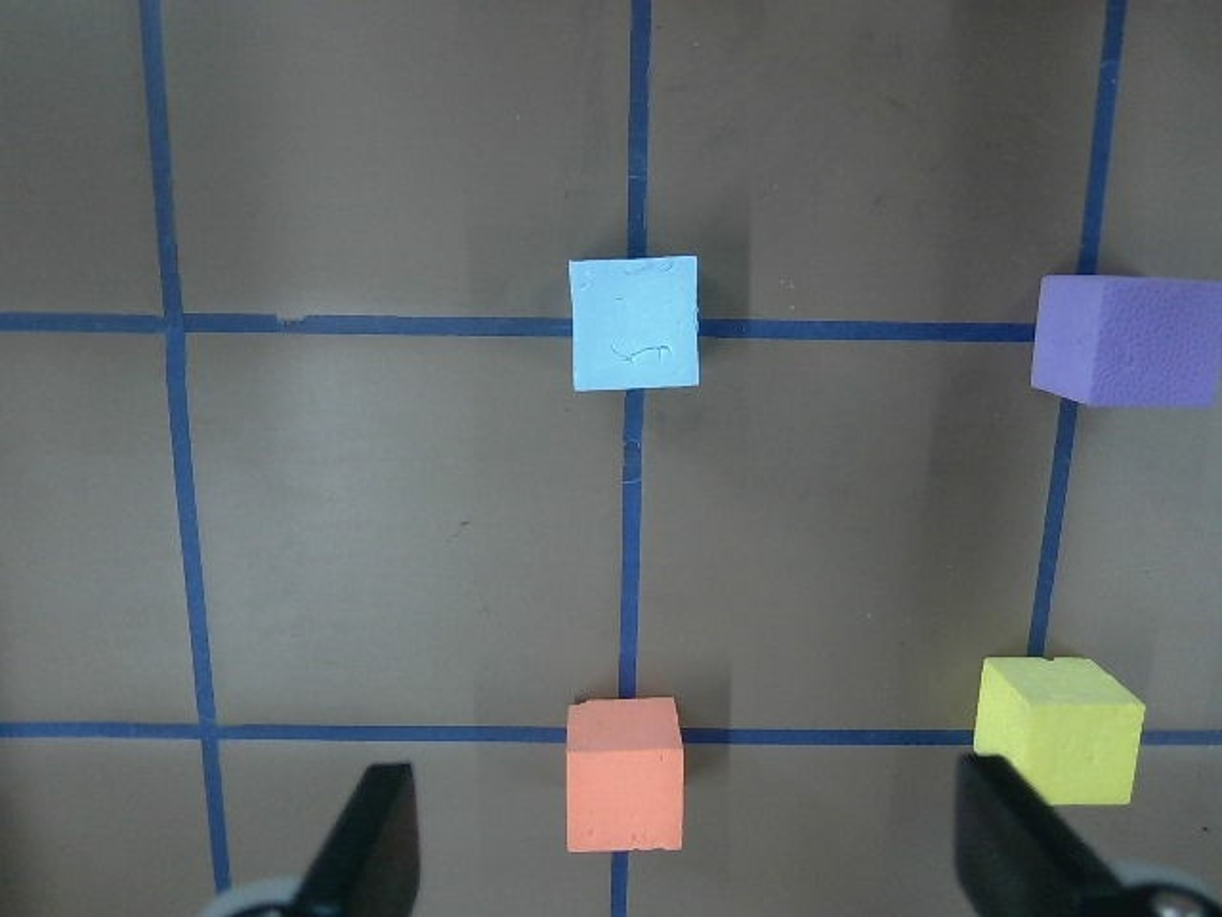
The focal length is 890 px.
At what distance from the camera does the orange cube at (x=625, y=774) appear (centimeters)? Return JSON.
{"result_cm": 46.6}

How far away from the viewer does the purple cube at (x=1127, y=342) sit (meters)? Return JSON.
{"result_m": 0.415}

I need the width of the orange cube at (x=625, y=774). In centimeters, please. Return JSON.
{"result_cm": 6.2}

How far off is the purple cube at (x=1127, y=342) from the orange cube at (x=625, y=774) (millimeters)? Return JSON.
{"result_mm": 325}

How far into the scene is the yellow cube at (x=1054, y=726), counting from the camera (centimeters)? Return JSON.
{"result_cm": 46.2}

